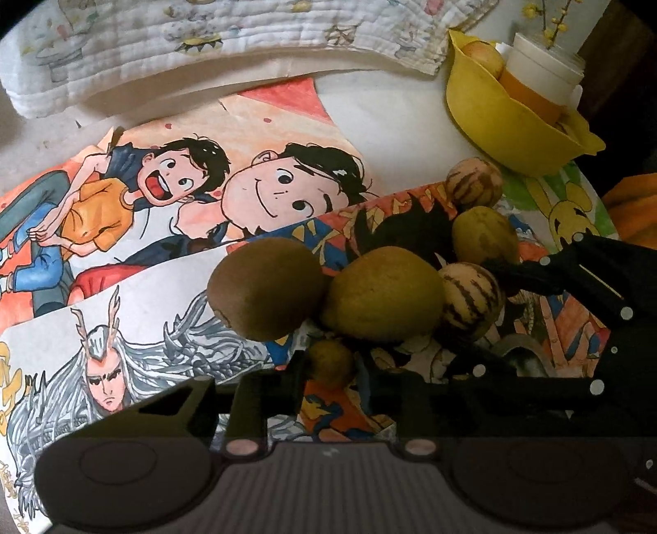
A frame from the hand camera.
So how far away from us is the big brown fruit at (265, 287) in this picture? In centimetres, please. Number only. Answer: 14.9
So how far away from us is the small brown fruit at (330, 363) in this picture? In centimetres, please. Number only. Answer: 15.4
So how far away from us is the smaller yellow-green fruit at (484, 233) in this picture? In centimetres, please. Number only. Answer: 18.8
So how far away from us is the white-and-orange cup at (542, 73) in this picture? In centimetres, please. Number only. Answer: 18.7
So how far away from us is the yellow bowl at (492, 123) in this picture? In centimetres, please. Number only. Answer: 24.2
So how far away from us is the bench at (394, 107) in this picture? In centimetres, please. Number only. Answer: 29.6
